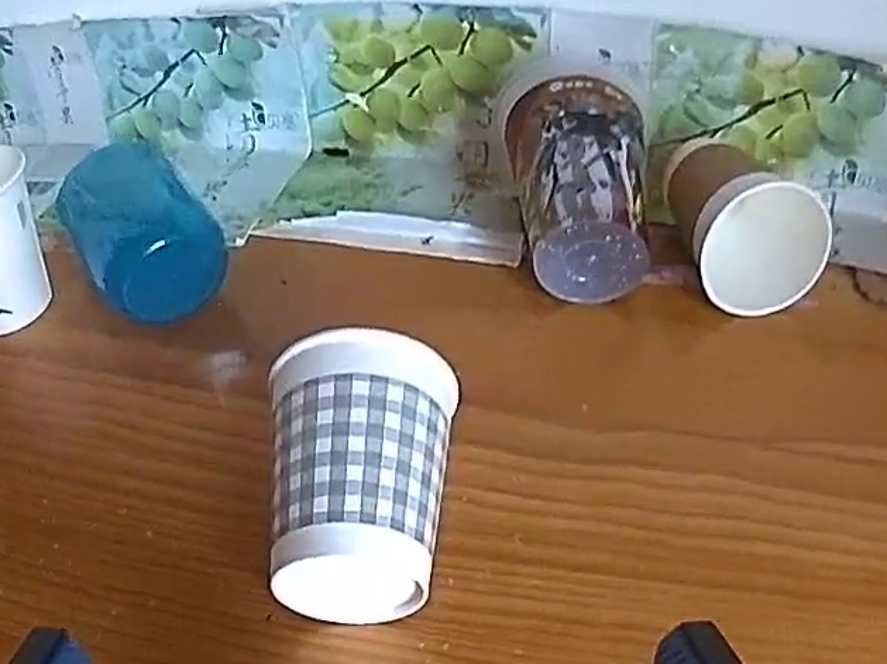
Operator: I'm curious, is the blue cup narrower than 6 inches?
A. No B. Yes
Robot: B
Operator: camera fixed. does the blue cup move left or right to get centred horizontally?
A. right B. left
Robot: A
